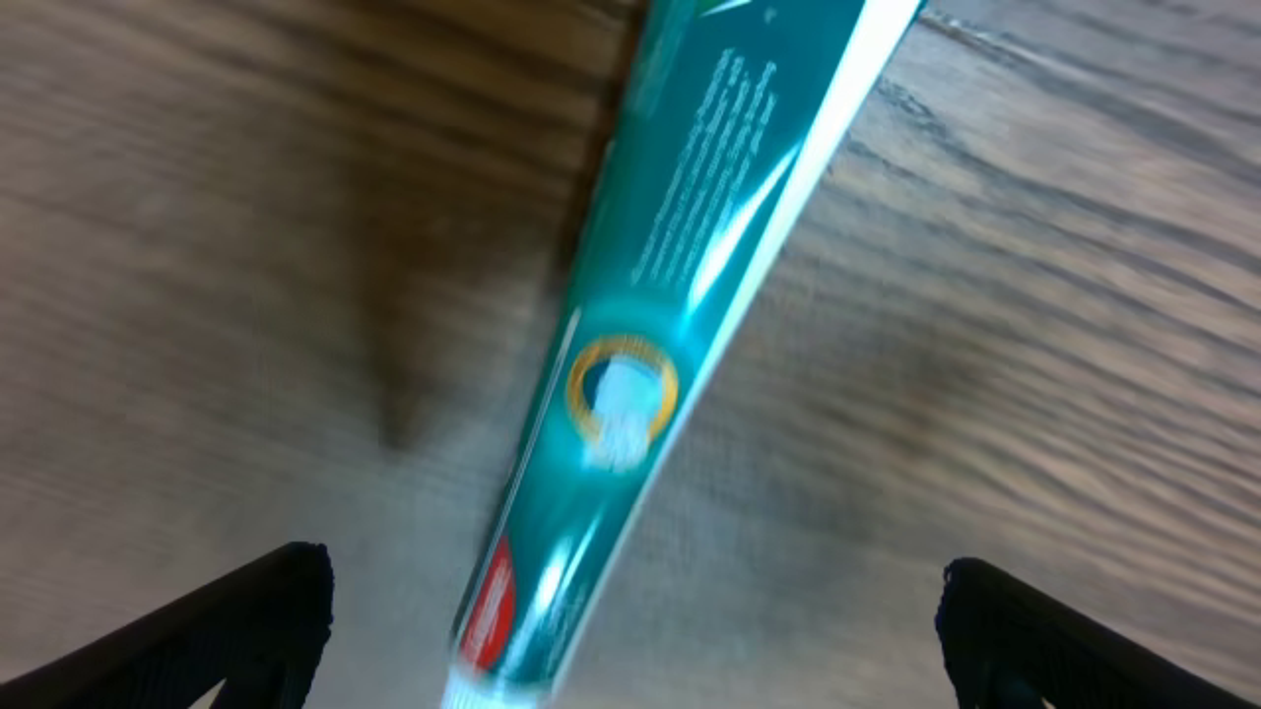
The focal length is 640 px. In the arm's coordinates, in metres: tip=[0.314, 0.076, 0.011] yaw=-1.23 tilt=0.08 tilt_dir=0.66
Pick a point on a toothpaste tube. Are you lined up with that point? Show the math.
Toothpaste tube: at (755, 71)
Going straight down, the gripper lands at: (626, 572)
Offset right in the picture ≈ 0.014 m
Offset up in the picture ≈ 0.070 m
Picture right, in the arm's axes = (cos(yaw), sin(yaw)) = (cos(-1.23), sin(-1.23)) = (0.334, -0.942)
Picture up, in the arm's axes = (-sin(yaw), cos(yaw)) = (0.942, 0.334)
Move = offset right × picture right + offset up × picture up = 0.014 × (0.334, -0.942) + 0.070 × (0.942, 0.334) = (0.071, 0.010) m
Target = tip + move = (0.314, 0.076) + (0.071, 0.010) = (0.385, 0.086) m
Distance to move = √(0.071² + 0.010²) = 0.072 m
Lined up (within 0.02 m)? 0.072 ≥ 0.02, so no
